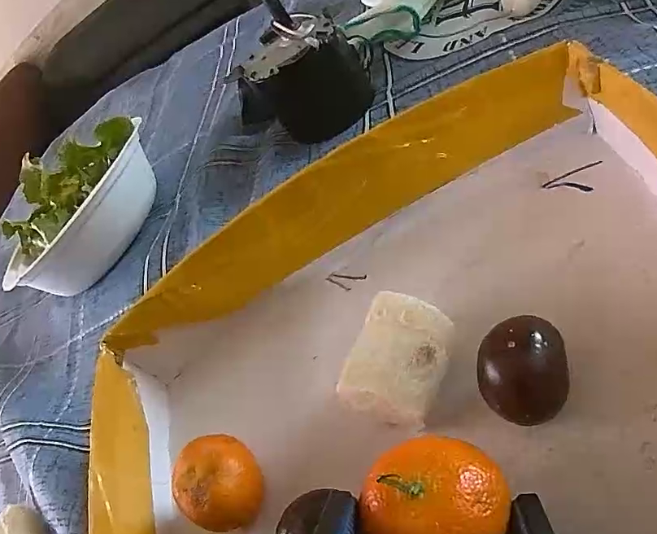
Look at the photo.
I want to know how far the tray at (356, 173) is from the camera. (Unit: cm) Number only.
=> 18.6
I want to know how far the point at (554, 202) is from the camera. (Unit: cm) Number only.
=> 16.5
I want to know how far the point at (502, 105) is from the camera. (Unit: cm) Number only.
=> 17.0
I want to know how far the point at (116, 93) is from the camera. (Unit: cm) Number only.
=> 62.2
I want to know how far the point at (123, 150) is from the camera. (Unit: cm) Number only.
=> 29.8
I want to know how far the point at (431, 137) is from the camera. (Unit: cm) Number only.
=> 17.8
